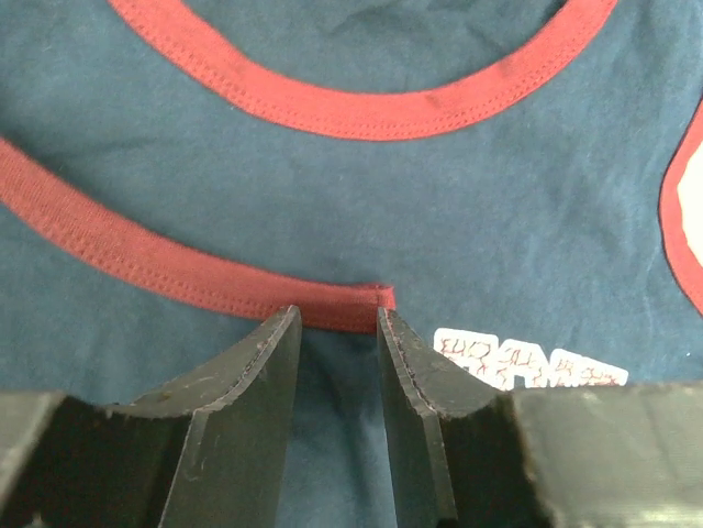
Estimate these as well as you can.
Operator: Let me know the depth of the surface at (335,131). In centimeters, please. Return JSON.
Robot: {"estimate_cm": 15}
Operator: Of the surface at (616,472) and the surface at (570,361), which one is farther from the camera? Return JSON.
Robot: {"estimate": "surface at (570,361)"}
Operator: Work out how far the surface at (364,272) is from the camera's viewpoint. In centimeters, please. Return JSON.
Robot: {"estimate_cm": 16}
